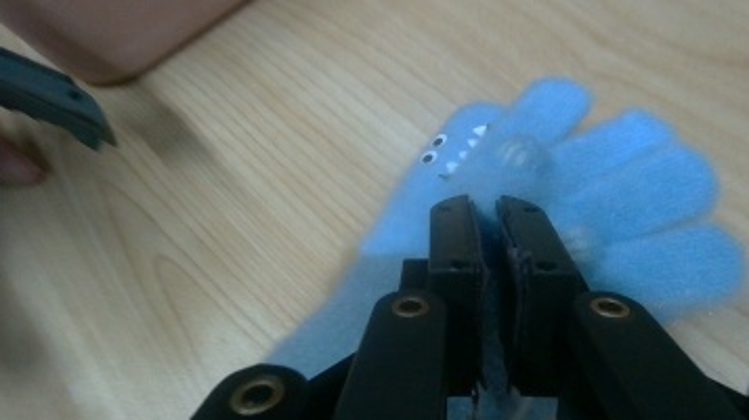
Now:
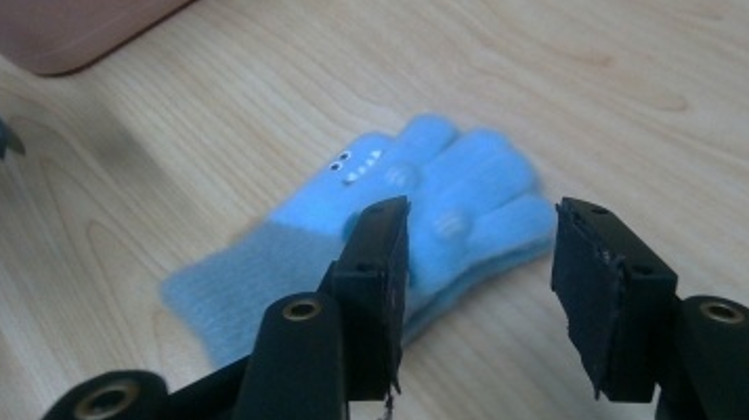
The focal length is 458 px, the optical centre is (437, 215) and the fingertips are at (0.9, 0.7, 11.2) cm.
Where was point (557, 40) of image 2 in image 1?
[686, 38]
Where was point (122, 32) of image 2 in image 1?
[181, 33]
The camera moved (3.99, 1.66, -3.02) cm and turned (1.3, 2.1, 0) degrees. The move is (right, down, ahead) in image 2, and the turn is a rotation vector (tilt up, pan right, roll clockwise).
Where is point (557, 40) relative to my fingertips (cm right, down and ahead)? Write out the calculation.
Same point in image 1: (686, 38)
Lens distortion: small
Corrected for the turn = (686, 38) rotated by (-1.3, -2.1, 0) degrees = (663, 53)
Shift in x = 663 - 557 = 106 px
Pixels from centre = 663 - 437 = 226 px
Depth = (focal length × move right - pixels from centre × move ahead) / shift = (458 × 3.99 - 226 × (-3.02)) / 106 = (1827.42 - (-682.52)) / 106 = 2509.94 / 106 = 23.7 cm
Right of the camera = (x - centre x) × depth / focal length = (557 - 437) × 23.7 / 458 = 6.2 cm
Down from the camera = (y - centre y) × depth / focal length = (40 - 215) × 23.7 / 458 = -9.1 cm
Offset = (right, down, depth) - fingertips = (6.2, -9.1, 23.7) - (0.9, 0.7, 11.2) = (5.3, -9.8, 12.5) cm
Would the fingertips close on that exact spot? no
